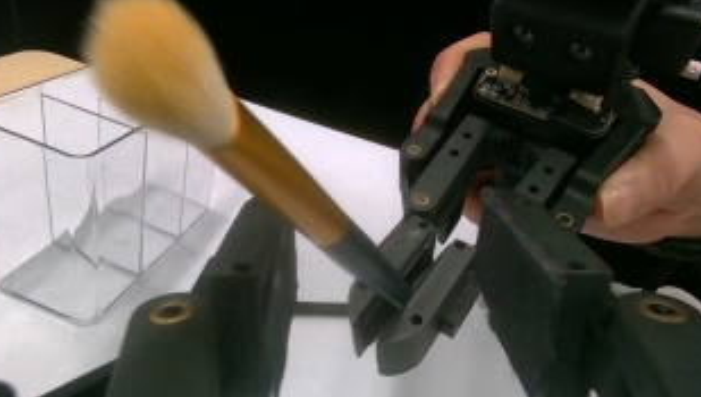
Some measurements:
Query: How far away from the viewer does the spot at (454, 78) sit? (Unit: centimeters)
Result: The spot at (454, 78) sits about 18.4 centimeters away.
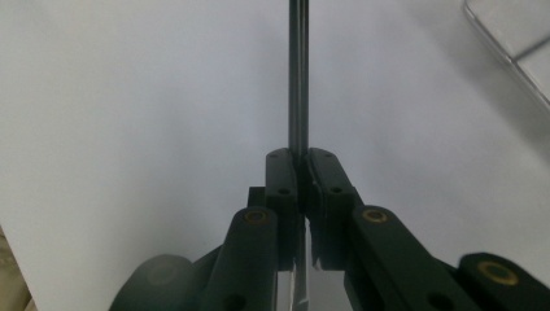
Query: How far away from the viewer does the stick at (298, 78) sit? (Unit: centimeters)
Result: The stick at (298, 78) sits about 8.9 centimeters away.
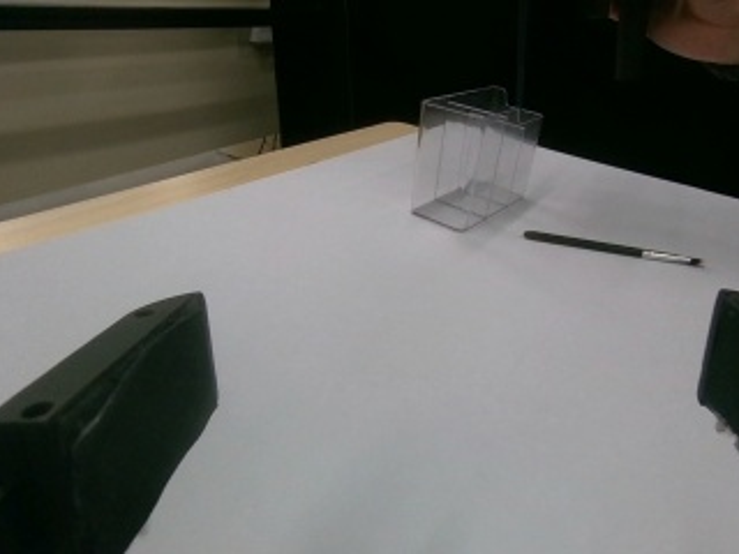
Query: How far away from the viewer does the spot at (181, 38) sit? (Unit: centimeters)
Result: The spot at (181, 38) sits about 152.4 centimeters away.
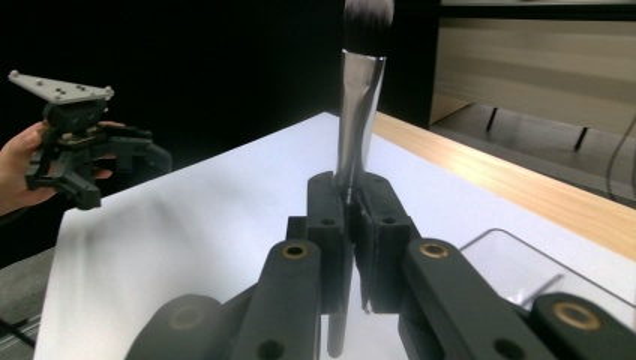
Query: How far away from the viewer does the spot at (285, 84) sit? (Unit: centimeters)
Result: The spot at (285, 84) sits about 112.9 centimeters away.
